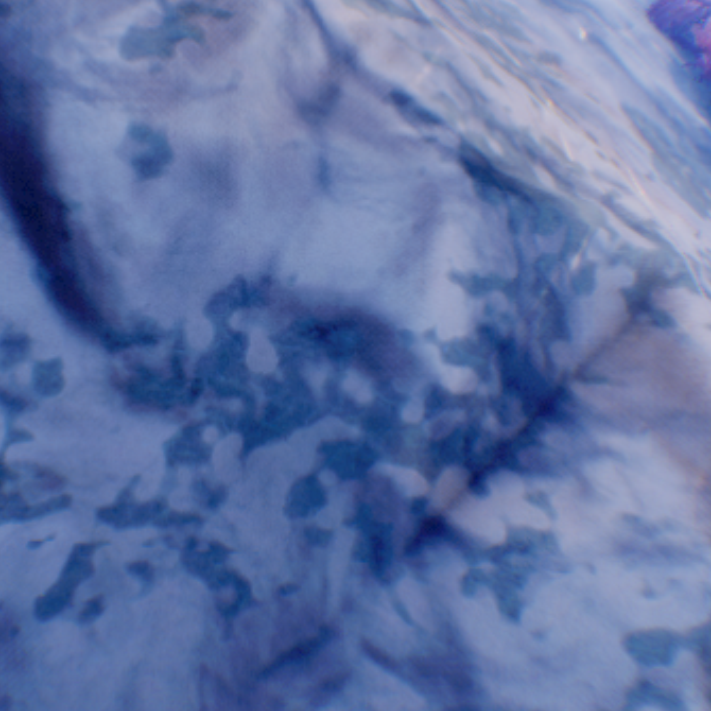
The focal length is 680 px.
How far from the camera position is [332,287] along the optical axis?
2.43m

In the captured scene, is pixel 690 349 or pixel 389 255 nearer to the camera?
pixel 389 255

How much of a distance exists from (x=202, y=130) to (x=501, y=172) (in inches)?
49.2

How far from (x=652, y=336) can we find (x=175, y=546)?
81.3 inches

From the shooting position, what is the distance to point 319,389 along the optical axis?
8.07 feet

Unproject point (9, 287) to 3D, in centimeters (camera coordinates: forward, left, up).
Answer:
(216, 118, 23)

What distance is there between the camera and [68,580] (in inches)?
92.8

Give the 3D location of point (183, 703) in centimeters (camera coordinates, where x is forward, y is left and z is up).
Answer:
(240, 59, -114)

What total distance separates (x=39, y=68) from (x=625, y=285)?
2462 millimetres

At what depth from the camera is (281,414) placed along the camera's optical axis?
2439 mm

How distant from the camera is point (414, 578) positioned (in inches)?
98.9

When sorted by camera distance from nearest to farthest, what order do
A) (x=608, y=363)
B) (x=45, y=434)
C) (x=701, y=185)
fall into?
(x=45, y=434)
(x=608, y=363)
(x=701, y=185)

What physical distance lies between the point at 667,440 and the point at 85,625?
220 centimetres

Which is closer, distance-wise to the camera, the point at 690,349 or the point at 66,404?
the point at 66,404

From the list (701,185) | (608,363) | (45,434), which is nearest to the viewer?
(45,434)

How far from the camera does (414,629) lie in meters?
2.47

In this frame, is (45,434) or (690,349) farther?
(690,349)

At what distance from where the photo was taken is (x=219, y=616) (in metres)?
2.42

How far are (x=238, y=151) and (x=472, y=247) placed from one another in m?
0.94

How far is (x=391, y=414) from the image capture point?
2509 millimetres

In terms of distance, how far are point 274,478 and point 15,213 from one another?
1.28 meters

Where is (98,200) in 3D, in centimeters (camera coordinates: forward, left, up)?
(217, 88, 53)

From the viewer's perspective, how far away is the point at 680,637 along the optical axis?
2.53m
